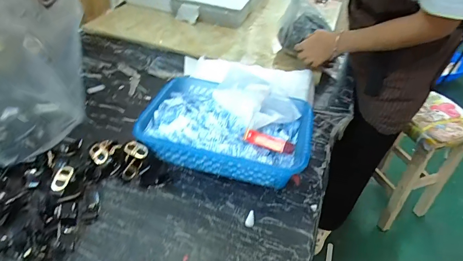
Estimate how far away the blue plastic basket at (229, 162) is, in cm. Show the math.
Opposite edges: (140, 115), (311, 152)
Actual size ≈ 36.9 cm
Size in the image = √((311 − 140)² + (152 − 115)²) = 175 px
Focal length ≈ 320 px
Distance from the camera = focal length × actual size / size in the image = 320 × 36.9 / 175 = 67.5 cm
